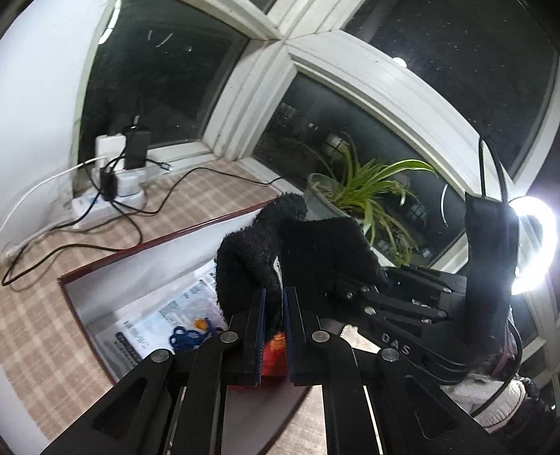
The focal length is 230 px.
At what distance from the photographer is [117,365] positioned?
0.135 meters

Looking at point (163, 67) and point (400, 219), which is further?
point (400, 219)

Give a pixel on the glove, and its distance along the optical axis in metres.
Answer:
(297,248), 0.163 metres

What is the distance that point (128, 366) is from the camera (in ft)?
0.463

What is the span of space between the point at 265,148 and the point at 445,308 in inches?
23.62

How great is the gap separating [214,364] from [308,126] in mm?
582

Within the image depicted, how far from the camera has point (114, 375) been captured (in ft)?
0.411

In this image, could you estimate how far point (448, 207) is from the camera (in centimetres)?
46.9

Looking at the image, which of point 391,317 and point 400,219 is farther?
point 400,219

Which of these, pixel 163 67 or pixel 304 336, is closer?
pixel 304 336

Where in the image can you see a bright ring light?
(534,244)

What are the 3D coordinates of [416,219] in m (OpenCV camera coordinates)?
(0.361, -0.024, 0.518)

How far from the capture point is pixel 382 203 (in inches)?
21.31

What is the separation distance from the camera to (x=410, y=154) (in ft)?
1.518

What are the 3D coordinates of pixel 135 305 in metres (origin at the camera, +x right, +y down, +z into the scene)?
(-0.156, 0.083, 0.195)

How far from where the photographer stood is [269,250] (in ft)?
0.471

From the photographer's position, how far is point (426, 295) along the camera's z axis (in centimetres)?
14.0

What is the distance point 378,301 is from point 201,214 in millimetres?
333

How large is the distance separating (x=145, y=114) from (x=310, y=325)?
438mm
